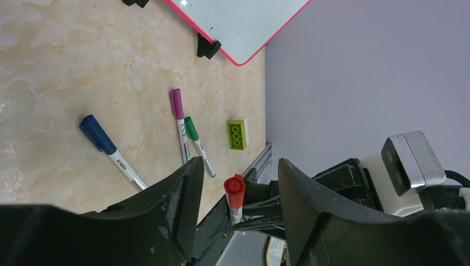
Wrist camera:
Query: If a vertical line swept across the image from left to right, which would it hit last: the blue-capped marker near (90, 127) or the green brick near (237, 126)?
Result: the green brick
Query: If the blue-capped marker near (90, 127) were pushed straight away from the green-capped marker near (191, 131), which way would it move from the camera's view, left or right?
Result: left
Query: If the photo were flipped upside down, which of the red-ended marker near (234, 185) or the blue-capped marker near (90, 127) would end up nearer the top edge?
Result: the red-ended marker
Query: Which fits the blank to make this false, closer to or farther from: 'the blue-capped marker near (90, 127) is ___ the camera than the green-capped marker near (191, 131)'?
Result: farther from
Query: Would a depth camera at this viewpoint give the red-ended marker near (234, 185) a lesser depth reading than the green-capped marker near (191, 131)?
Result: yes
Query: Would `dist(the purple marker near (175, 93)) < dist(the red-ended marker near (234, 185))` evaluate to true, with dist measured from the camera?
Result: no
